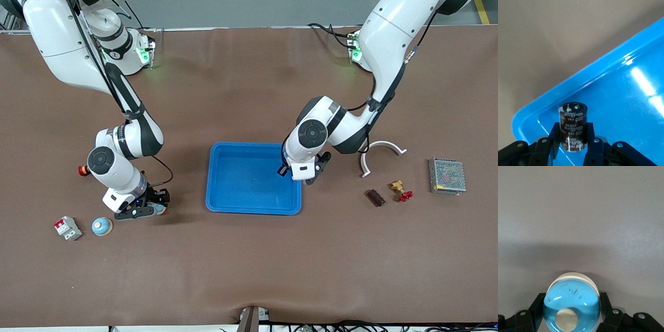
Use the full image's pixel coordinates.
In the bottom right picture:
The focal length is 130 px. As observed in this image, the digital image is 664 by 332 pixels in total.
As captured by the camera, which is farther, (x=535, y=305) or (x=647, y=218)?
(x=647, y=218)

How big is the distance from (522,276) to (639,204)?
0.598ft

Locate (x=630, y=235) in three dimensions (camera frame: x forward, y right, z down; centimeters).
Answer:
(17.1, 6.3, -1.7)

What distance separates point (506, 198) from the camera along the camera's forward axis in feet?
0.606

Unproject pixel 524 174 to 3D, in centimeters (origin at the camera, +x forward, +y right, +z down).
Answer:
(18.2, -7.7, -10.3)

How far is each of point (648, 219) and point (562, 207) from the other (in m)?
0.112

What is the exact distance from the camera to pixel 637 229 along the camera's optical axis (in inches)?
6.71

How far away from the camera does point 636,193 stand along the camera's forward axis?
17.0cm

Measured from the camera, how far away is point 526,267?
18.2 cm

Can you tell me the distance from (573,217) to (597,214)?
31 millimetres

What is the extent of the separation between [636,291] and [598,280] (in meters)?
0.051

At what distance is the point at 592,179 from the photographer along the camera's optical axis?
0.175m

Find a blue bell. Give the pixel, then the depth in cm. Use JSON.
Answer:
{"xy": [571, 306], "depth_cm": 11.7}

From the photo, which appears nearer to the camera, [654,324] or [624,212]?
[654,324]

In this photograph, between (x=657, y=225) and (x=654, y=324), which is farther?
(x=657, y=225)

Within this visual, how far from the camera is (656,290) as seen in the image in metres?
0.168

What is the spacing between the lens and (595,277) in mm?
175

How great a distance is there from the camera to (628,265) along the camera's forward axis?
171 millimetres
